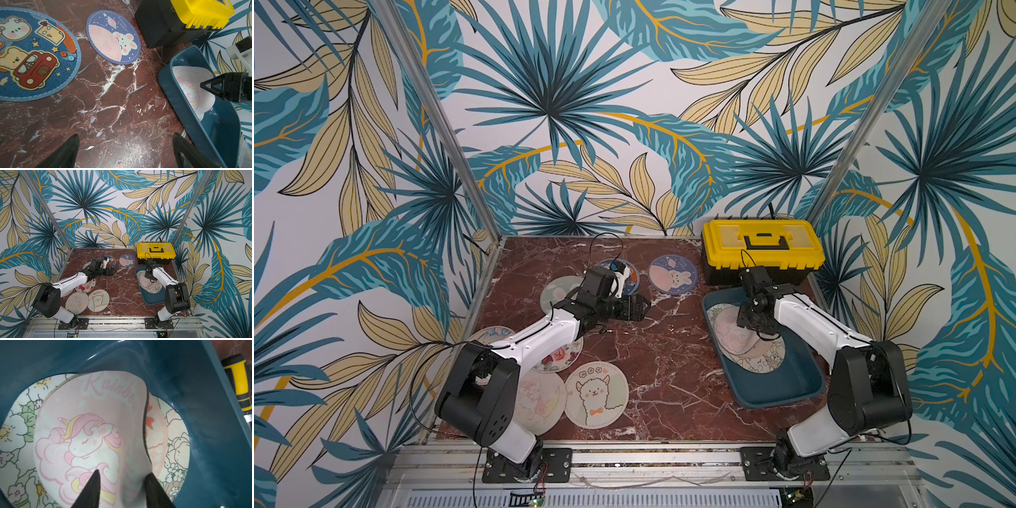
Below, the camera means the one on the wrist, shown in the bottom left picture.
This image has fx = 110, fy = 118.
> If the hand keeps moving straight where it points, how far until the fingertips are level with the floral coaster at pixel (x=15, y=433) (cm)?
4.8 cm
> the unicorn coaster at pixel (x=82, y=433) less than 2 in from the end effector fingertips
no
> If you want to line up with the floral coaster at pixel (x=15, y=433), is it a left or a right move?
left
